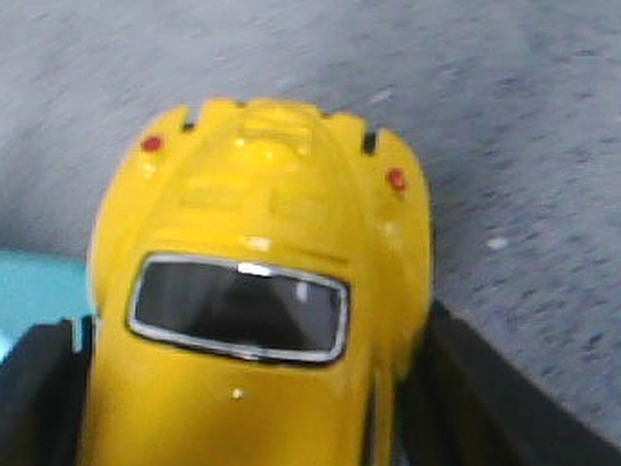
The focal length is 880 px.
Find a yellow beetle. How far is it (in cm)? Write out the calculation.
Position in the image: (262, 260)
Edge pixels: (92, 369), (395, 386)
Size in the image = √((395 − 92)² + (386 − 369)²) = 303 px
Actual size ≈ 3.7 cm
Distance from the camera = focal length × actual size / size in the image = 880 × 3.7 / 303 = 10.7 cm
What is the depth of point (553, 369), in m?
0.272
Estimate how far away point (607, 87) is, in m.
0.269
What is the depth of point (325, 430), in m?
0.099
